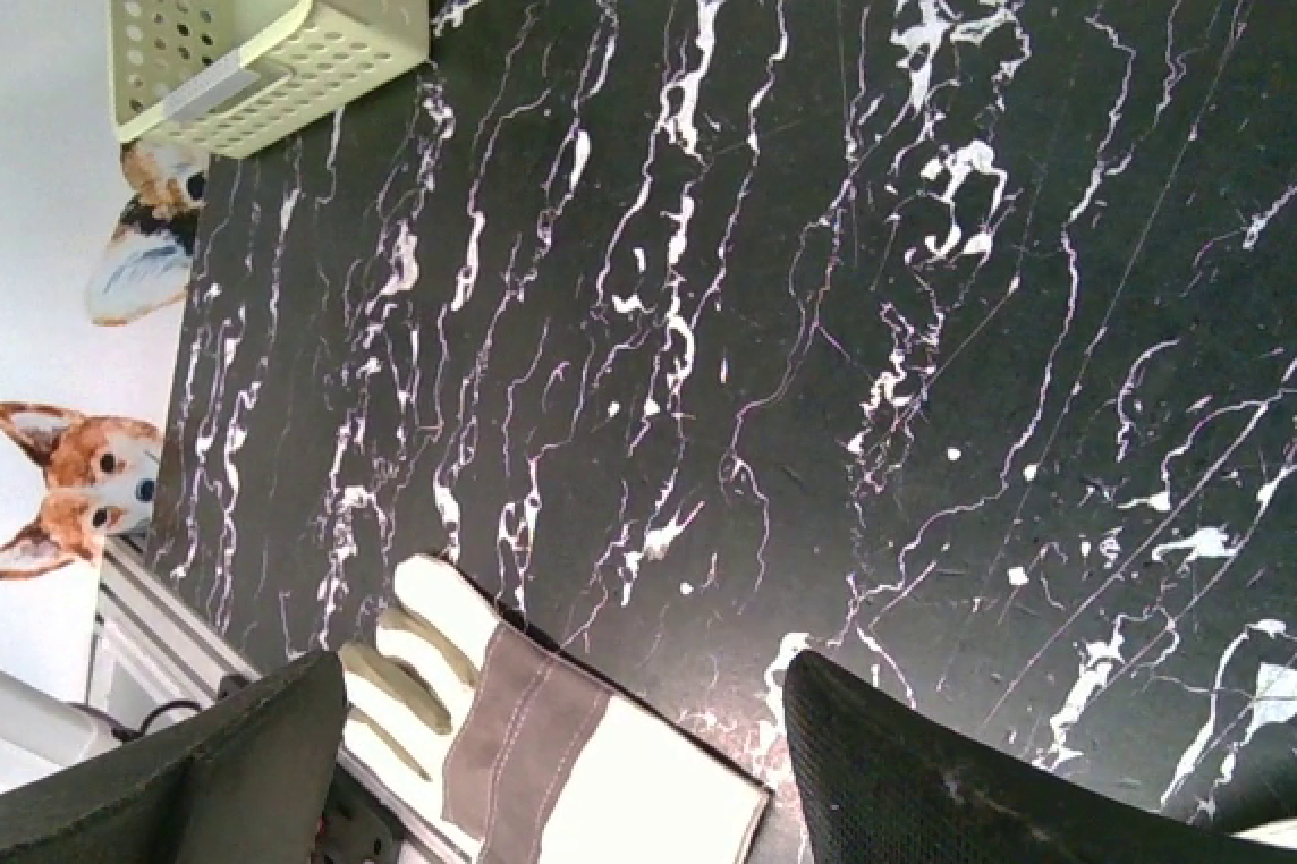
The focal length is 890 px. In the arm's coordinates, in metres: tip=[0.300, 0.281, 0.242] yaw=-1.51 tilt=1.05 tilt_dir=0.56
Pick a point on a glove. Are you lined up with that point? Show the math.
Glove: pixel (606, 828)
Spot straight below the gripper: (967, 612)
Offset right in the image ≈ -0.158 m
Offset up in the image ≈ -0.108 m
Image right, in the arm's axes = (cos(yaw), sin(yaw)) = (cos(-1.51), sin(-1.51)) = (0.061, -0.998)
Image up, in the arm's axes = (-sin(yaw), cos(yaw)) = (0.998, 0.061)
Move = offset right × image right + offset up × image up = -0.158 × (0.061, -0.998) + (-0.108) × (0.998, 0.061) = (-0.117, 0.151) m
Goal = tip + move = (0.300, 0.281) + (-0.117, 0.151) = (0.183, 0.432) m
Distance to move = √((-0.117)² + 0.151²) = 0.191 m
Lined up (within 0.02 m)? 0.191 ≥ 0.02, so no
